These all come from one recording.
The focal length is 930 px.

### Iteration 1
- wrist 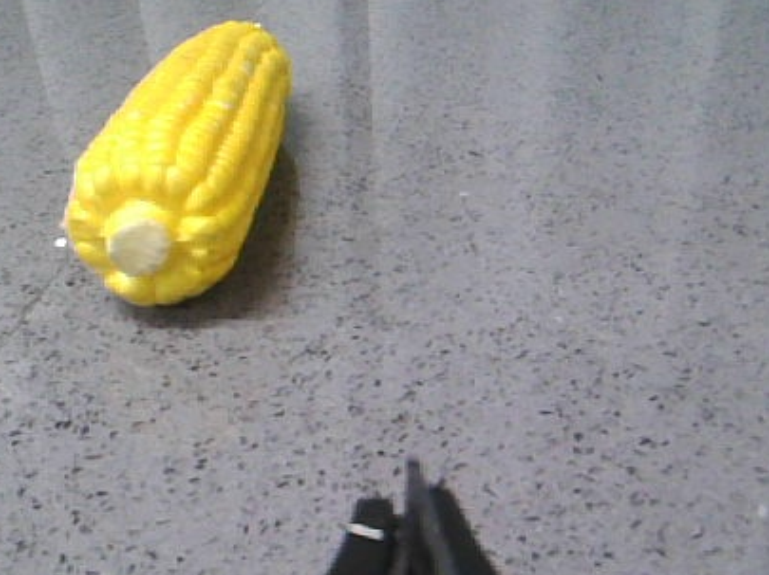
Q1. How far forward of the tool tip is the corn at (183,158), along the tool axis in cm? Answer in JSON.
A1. {"estimate_cm": 13.9}

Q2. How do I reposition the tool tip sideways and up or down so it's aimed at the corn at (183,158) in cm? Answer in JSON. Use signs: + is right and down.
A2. {"right_cm": -5.7, "down_cm": -2.3}


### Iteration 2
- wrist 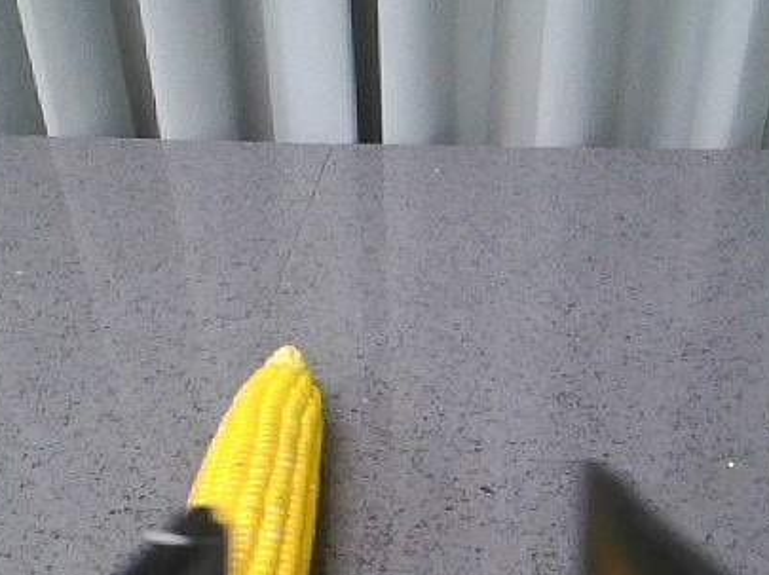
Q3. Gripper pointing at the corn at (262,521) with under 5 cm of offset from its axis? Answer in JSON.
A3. {"estimate": false}

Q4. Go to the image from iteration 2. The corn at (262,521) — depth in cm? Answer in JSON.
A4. {"estimate_cm": 32.0}

